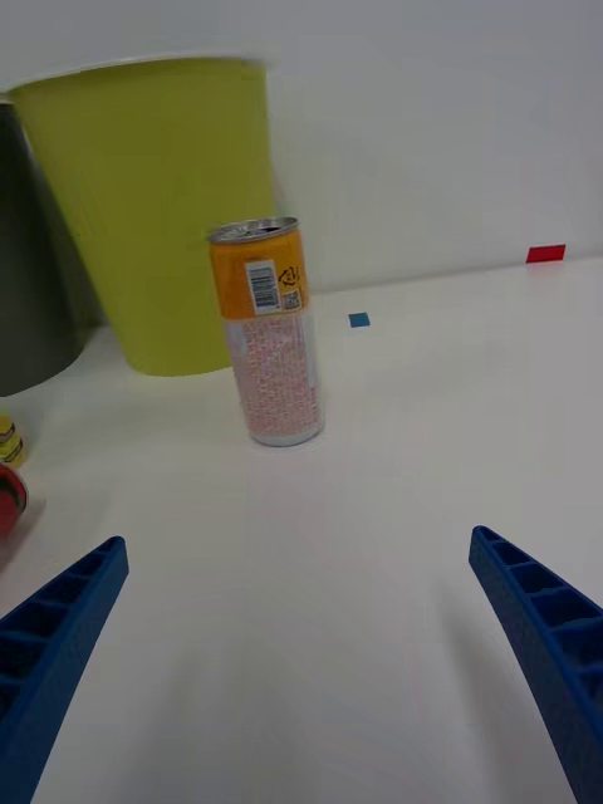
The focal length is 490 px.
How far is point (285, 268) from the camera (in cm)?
26.3
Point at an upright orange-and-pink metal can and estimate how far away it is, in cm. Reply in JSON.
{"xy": [269, 333], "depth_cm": 28.0}
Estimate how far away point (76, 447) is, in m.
0.35
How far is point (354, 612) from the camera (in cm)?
20.7
